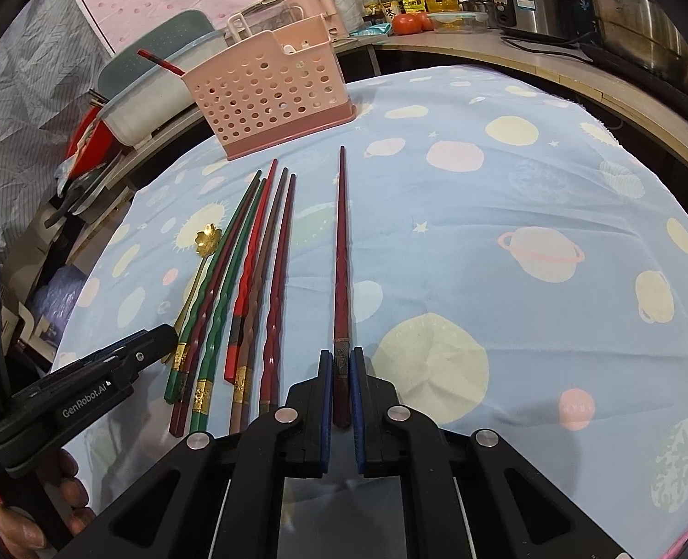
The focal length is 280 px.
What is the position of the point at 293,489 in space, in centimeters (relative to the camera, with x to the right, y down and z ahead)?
(-2.1, 8.7, 9.4)

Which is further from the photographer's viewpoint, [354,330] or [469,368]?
[354,330]

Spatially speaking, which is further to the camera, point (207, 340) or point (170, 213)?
point (170, 213)

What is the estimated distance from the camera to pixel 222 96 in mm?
272

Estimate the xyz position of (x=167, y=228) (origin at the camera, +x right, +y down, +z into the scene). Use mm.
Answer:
(-206, -62, 284)

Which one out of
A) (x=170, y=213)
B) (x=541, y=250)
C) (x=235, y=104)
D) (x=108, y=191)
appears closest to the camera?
(x=541, y=250)

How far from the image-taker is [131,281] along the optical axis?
24.4 cm

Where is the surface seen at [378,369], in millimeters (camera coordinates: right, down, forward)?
(15, 39, 118)

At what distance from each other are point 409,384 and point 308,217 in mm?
137

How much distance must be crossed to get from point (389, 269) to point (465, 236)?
0.158 ft

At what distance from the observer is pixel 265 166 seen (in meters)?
0.289

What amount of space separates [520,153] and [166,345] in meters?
0.292

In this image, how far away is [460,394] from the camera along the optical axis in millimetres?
100

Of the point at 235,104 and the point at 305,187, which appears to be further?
the point at 235,104

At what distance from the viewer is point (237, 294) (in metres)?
0.178

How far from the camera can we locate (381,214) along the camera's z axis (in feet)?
0.592

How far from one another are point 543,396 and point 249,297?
0.163 m

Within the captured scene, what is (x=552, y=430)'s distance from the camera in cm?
7.7

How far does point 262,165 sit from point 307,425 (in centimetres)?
28.7

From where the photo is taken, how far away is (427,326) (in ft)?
0.406

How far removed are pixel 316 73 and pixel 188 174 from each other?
0.824 feet

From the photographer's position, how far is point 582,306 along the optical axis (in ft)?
0.336

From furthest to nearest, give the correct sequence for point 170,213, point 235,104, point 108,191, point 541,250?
point 108,191 > point 170,213 > point 235,104 > point 541,250
